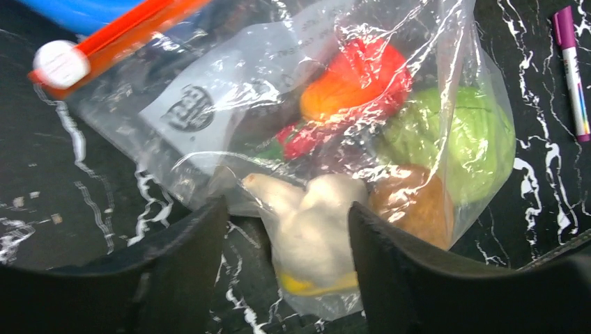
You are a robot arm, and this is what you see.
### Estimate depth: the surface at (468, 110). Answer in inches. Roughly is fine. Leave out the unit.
8

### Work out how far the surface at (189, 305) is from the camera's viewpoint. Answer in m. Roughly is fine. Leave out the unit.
0.10

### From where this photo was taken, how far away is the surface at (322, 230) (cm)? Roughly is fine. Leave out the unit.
20

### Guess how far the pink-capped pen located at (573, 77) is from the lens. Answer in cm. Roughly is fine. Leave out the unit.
31

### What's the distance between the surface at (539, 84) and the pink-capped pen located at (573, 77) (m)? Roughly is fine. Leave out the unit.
0.04

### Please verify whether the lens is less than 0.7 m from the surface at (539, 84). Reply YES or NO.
YES

